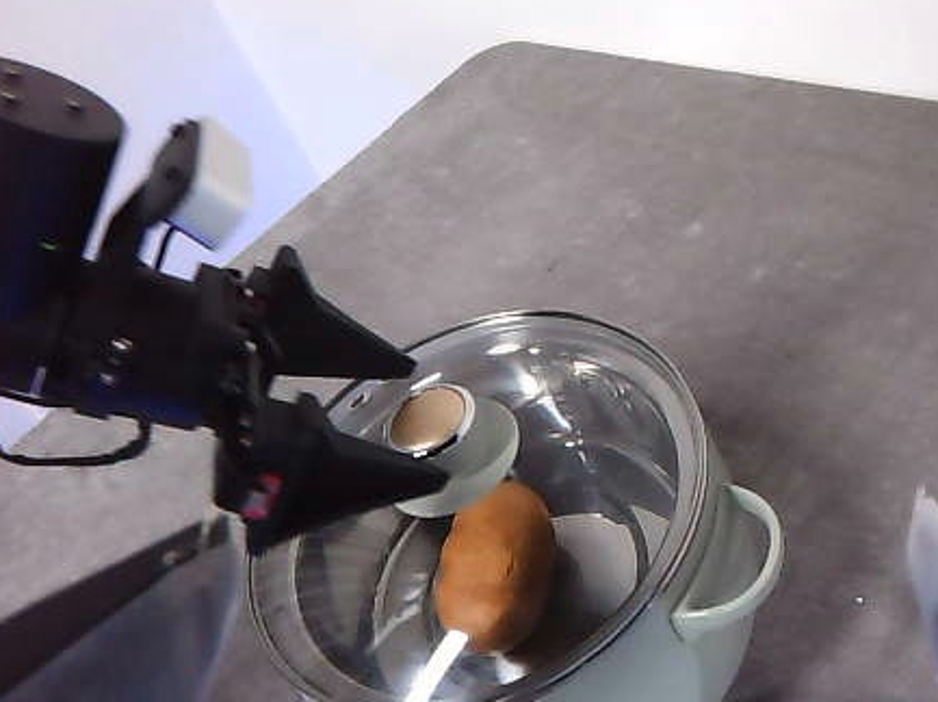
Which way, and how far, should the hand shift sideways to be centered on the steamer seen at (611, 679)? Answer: 1.3 cm to the right
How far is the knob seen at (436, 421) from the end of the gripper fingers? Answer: 32.7 cm
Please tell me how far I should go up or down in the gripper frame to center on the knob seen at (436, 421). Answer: 12.2 cm down
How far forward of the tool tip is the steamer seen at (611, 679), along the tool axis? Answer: 22.8 cm
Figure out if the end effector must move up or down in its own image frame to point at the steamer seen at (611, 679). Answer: Down
